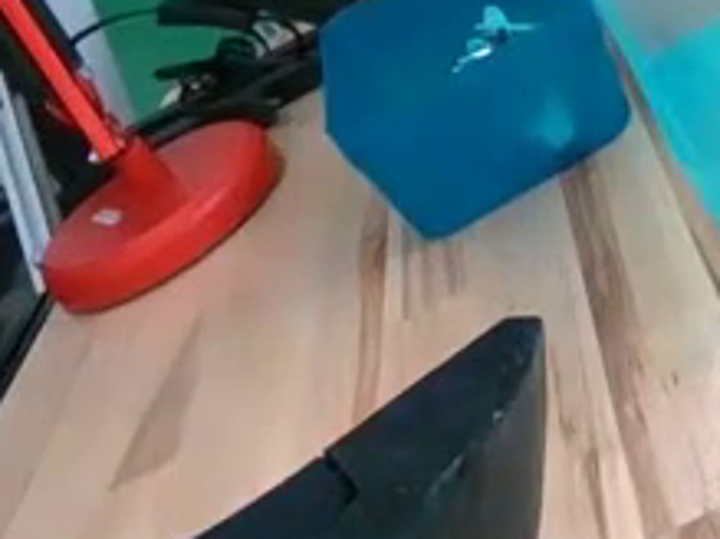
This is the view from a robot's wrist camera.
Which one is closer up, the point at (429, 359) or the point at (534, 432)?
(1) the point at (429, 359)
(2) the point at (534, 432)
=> 2
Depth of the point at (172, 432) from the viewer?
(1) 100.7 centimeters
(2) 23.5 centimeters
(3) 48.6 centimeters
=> 3
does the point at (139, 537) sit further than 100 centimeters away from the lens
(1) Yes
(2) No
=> 2
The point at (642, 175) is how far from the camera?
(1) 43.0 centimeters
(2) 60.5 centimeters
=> 1
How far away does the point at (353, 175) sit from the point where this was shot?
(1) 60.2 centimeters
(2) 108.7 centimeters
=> 1
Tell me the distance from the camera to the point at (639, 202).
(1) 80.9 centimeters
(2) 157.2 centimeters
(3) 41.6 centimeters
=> 3
